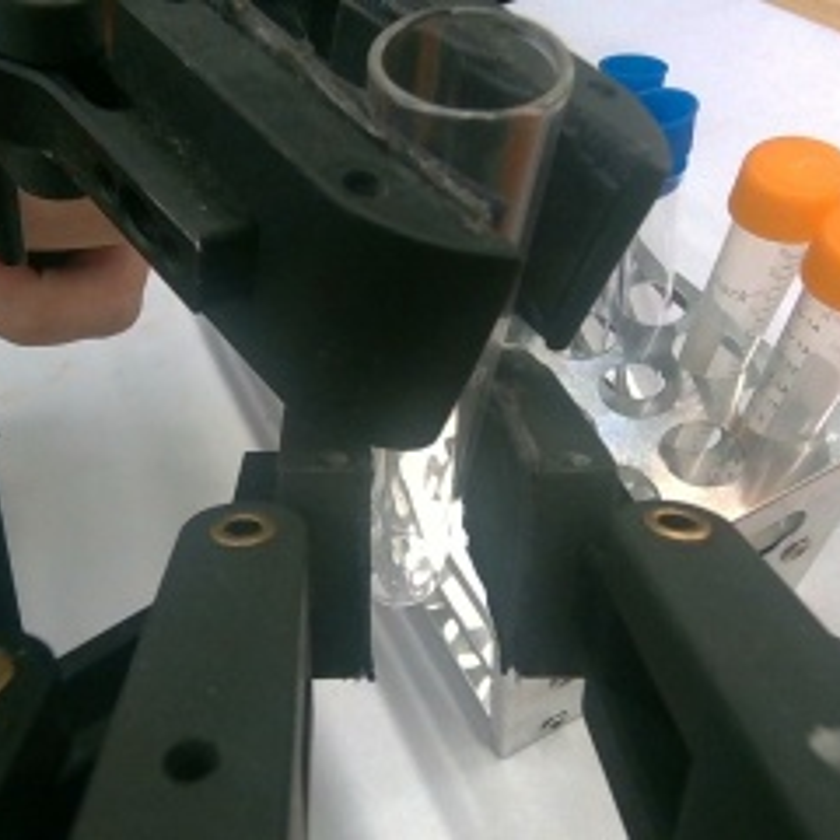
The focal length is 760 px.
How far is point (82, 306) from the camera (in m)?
0.15
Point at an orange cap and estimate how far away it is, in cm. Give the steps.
Position in the image: (796, 180)
Opposite edges: (768, 235), (815, 142)
Apparent span = √((815 − 768)² + (235 − 142)²) = 104 px
True span ≈ 2.1 cm
Distance from the camera = focal length × true span ÷ apparent span = 760 × 2.1 ÷ 104 = 15.3 cm
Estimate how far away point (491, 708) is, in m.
0.19
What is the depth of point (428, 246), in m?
0.06
